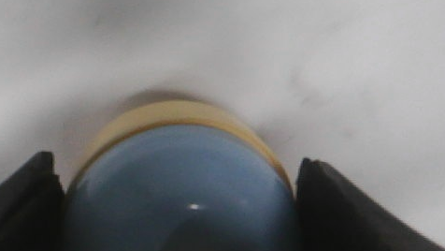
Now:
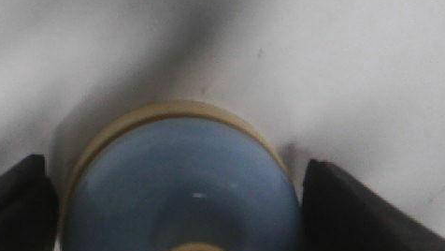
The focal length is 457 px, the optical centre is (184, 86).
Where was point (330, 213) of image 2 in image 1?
on the gripper
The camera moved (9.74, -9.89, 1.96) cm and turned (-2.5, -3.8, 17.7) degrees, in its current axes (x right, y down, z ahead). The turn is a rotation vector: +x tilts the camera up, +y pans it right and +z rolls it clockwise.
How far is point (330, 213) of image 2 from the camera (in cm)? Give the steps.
Match in image 1: it moves with the camera, so can't triangulate
Depth by eye ≈ 10.2 cm
